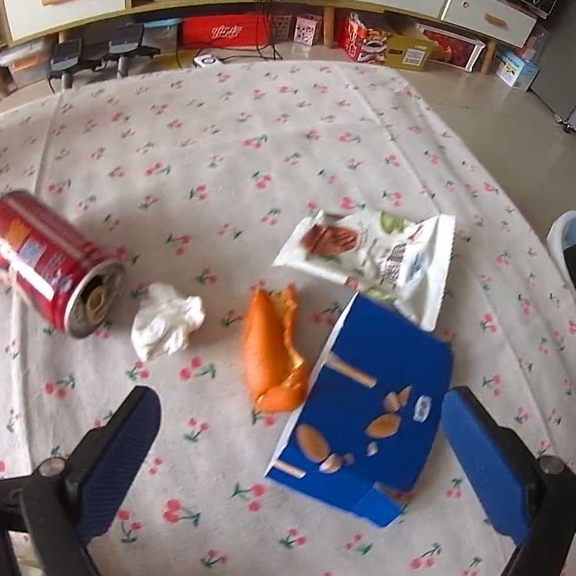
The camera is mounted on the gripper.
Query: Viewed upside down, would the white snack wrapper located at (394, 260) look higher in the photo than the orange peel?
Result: No
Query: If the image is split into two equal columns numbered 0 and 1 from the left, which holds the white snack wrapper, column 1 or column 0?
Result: Column 1
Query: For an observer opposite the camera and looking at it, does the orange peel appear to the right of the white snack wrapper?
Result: Yes
